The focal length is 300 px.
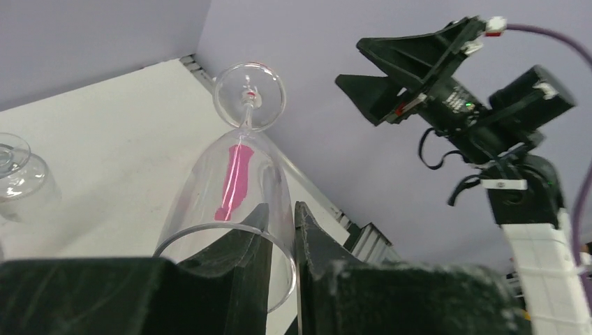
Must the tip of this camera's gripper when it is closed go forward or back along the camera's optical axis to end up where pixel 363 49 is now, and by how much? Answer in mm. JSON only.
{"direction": "forward", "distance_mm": 159}

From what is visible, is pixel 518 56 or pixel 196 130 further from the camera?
pixel 196 130

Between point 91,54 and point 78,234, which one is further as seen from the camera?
point 91,54

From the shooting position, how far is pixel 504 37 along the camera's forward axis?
542 millimetres

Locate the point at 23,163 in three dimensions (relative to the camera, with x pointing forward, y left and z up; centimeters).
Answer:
(32.5, 29.5, 0.8)

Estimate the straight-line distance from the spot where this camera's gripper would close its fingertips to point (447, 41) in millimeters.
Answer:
277

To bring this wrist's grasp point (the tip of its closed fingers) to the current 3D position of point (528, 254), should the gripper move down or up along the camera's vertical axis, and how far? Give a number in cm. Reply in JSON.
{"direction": "down", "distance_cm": 7.8}

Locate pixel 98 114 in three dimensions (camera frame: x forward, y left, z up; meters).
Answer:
(0.665, 0.435, 0.126)

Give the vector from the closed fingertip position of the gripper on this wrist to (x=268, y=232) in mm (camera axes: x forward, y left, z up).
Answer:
(-46, 4, -4)

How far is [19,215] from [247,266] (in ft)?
1.512

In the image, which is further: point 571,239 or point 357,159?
point 357,159

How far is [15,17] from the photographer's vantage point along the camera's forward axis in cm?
47.7

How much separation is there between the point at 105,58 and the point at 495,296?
82.6 centimetres

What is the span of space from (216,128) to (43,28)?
0.387 meters

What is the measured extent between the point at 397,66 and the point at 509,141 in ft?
0.497

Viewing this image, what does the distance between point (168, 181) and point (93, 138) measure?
0.577 ft

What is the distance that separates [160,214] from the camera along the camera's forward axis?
62.1 cm

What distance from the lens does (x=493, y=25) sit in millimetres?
346

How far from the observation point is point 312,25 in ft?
2.241

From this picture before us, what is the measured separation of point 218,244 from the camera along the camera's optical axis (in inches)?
3.49

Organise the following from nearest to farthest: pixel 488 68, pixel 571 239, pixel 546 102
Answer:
1. pixel 546 102
2. pixel 571 239
3. pixel 488 68

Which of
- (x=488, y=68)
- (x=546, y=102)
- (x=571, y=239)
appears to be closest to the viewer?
(x=546, y=102)

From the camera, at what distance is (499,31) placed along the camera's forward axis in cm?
35.0

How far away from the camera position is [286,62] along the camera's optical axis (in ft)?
2.514

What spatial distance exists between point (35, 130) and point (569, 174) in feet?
3.490

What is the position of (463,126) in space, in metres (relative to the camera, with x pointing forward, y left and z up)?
(0.340, -0.192, 0.051)

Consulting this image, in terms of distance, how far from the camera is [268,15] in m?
0.730
